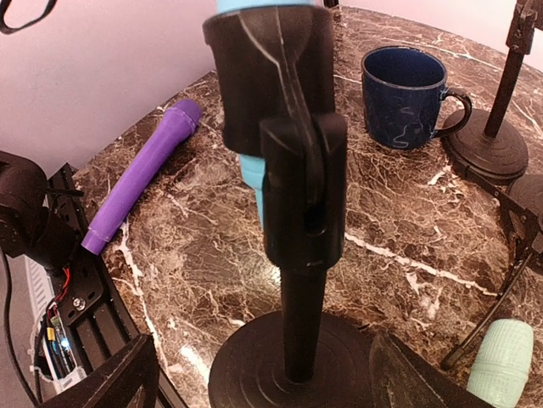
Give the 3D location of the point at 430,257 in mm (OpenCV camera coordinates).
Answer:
(142, 45, 218)

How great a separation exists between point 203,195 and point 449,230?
253mm

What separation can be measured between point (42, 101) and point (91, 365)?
0.40 metres

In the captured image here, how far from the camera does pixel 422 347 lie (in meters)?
0.18

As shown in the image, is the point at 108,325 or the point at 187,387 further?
the point at 108,325

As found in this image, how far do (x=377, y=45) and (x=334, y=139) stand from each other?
490 millimetres

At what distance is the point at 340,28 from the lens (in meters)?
0.50

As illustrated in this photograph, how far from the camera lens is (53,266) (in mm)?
275

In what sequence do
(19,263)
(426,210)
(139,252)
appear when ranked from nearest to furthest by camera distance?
(426,210) < (139,252) < (19,263)

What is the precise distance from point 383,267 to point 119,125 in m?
0.48

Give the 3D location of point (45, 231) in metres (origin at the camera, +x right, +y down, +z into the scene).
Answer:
(-0.236, 0.029, 0.253)

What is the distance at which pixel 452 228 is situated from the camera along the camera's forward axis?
22.6 cm

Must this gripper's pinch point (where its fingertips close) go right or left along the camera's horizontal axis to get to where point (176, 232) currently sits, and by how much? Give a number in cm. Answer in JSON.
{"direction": "left", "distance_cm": 9.1}

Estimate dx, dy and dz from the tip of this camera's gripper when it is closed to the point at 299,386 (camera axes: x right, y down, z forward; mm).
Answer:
(20, 50, 47)

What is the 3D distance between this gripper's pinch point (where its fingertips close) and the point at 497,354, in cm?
16.6

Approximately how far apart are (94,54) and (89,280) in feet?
1.16

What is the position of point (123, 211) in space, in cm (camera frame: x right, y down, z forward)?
(-16.3, 0.8, 31.2)

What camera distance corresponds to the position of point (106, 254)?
299 millimetres

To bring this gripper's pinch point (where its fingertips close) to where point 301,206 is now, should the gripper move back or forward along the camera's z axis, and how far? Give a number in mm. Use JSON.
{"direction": "back", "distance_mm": 26}

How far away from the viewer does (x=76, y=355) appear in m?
0.23

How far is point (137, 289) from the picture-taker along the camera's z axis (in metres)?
0.26

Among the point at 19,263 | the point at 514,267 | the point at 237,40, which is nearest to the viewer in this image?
the point at 237,40

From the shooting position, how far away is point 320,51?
69 millimetres

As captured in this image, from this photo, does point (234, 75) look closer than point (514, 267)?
Yes

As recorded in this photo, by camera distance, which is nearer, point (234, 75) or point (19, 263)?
point (234, 75)

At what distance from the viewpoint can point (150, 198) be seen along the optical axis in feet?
1.09

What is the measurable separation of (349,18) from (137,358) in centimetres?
67.5
